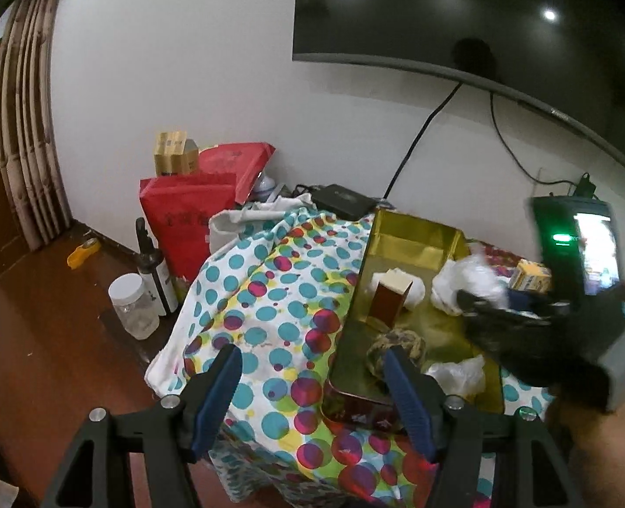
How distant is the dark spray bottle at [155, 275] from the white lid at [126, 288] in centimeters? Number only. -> 6
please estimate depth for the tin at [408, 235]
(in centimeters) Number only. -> 44
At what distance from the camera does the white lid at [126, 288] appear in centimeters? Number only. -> 38
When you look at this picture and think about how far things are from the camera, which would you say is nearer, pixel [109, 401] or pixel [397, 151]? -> pixel [397, 151]
